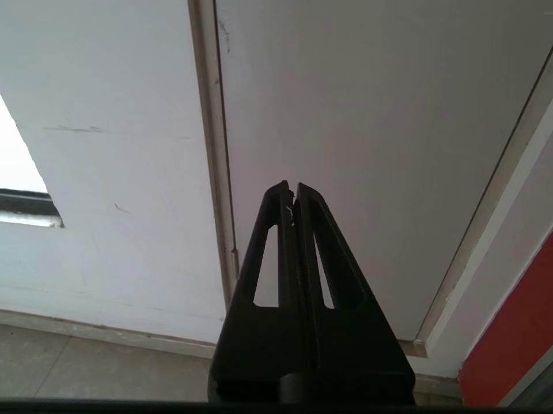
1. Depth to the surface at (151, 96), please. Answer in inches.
~26.1 in.
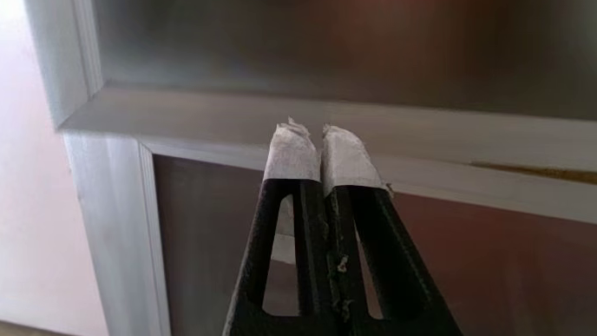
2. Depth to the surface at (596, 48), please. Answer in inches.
~13.0 in.
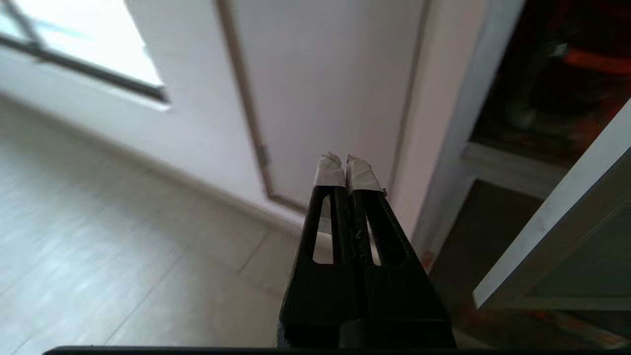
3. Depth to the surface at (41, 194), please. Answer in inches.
~69.2 in.
